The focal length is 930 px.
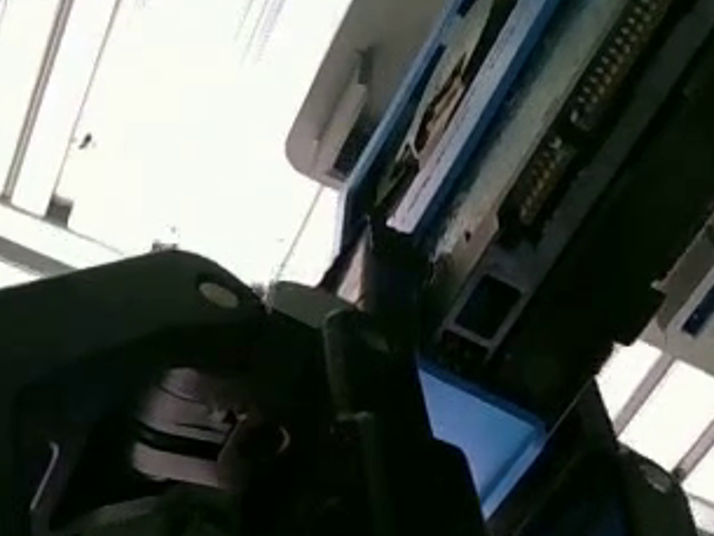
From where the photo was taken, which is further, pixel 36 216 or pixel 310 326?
pixel 36 216

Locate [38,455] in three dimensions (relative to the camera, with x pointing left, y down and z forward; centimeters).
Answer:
(3.2, 1.9, 9.3)

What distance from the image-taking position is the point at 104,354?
0.311 ft

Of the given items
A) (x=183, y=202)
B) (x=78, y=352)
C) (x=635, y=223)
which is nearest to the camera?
(x=78, y=352)

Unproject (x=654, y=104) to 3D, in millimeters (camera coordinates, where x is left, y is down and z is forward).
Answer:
(-37, -20, 115)

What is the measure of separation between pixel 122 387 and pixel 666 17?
0.251 feet

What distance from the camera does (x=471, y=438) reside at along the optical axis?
0.414 ft

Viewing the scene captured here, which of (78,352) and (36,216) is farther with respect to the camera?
(36,216)

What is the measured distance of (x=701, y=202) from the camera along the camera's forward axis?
0.384 ft

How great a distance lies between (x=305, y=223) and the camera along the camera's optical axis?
0.35 meters

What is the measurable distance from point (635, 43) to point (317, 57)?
22.1 centimetres

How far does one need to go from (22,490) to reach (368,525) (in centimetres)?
3.0

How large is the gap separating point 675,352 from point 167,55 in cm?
21.9

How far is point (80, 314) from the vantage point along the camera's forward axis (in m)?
0.10

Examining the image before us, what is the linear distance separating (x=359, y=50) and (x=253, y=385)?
22.4cm

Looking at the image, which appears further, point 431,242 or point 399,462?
point 431,242

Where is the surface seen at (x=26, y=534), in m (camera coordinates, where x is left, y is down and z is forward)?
(0.025, 0.021, 0.071)

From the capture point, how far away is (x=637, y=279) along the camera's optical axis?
122 mm

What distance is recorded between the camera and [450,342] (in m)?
0.13

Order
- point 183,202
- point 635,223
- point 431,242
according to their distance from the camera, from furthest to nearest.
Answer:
point 183,202 → point 431,242 → point 635,223

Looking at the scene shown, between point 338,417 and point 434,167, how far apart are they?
0.237ft

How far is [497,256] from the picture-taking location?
0.409 ft

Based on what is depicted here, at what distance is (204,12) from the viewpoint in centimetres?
32.2
